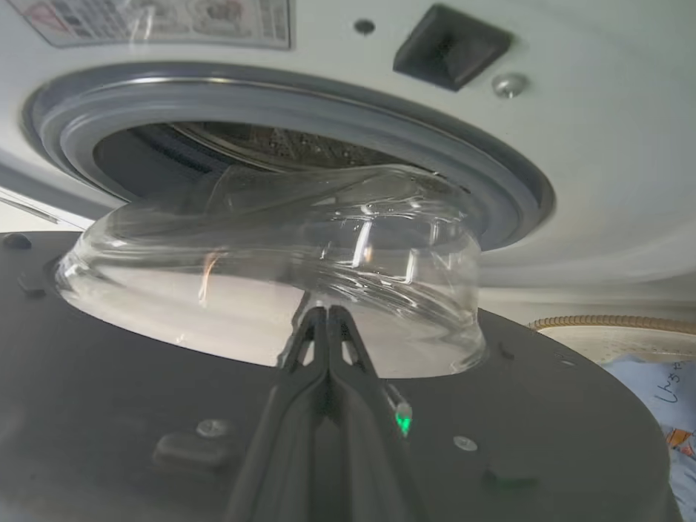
The depth of the spot at pixel 638,381 is 38.6 centimetres.
The photo places the spot at pixel 677,414 at a depth of 36.0 centimetres.
The spot at pixel 434,64 has a depth from the camera of 11.9 centimetres.
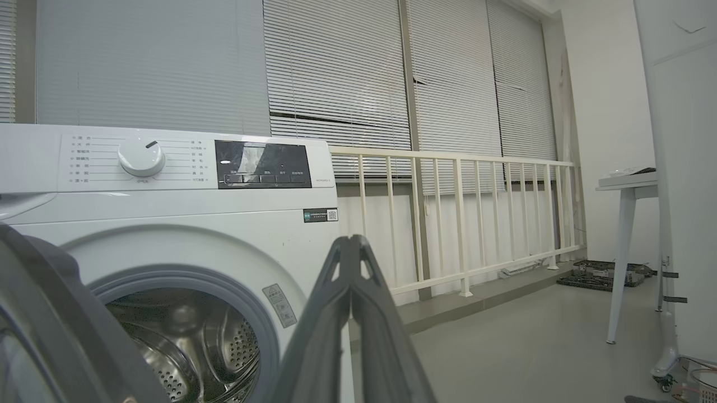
The depth of the spot at pixel 141,320 is 37.4 centimetres.
The photo places the spot at pixel 488,17 at a depth of 235.2 centimetres.
The spot at pixel 178,220 has a depth from the camera of 38.1 centimetres.
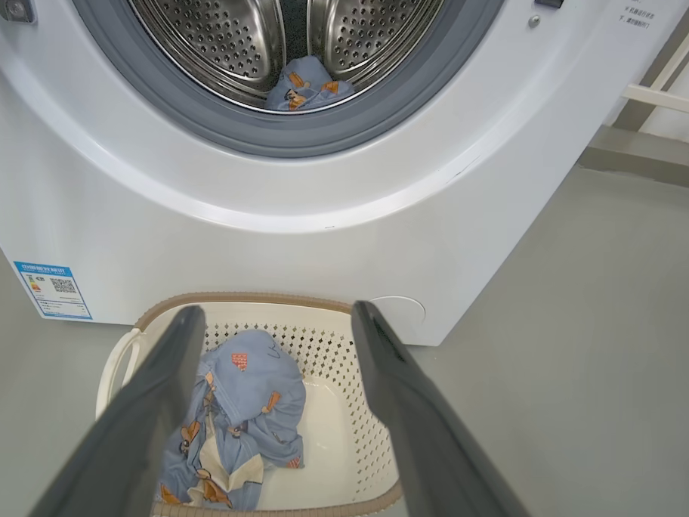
The depth of the spot at pixel 175,455 is 36.7 centimetres.
The photo places the spot at pixel 527,434 at a depth of 52.4 centimetres.
The spot at pixel 503,294 has a depth from the camera of 72.1 centimetres.
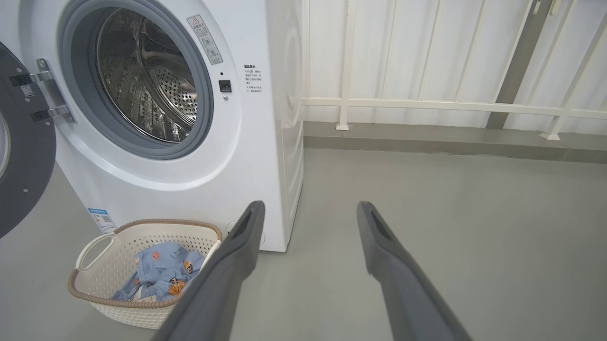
The depth of the spot at pixel 367,292 is 54.2 centimetres.
The photo places the spot at pixel 336,155 at a depth of 115.7 centimetres.
The spot at pixel 165,62 has a depth from the camera of 68.3 centimetres.
